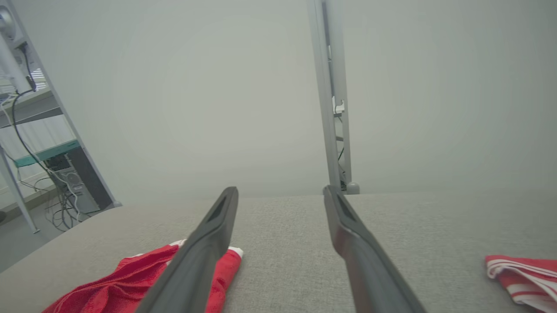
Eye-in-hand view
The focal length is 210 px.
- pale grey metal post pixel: (x=325, y=109)
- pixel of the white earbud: Not in view
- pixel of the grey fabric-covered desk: (x=283, y=252)
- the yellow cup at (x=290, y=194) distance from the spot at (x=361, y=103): Not in this picture
